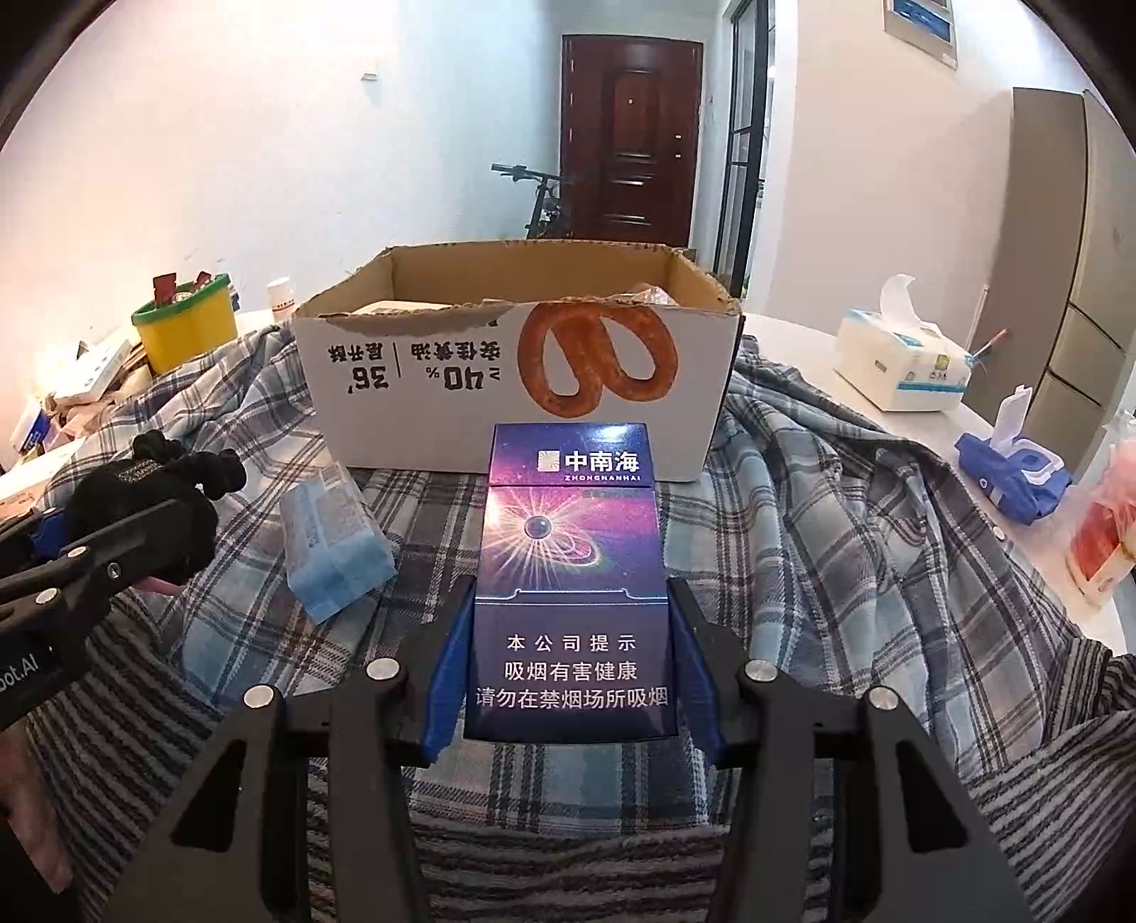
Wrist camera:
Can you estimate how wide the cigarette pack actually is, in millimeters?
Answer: 48
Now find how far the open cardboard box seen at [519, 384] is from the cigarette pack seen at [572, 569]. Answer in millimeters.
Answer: 106
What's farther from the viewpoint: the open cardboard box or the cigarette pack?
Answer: open cardboard box
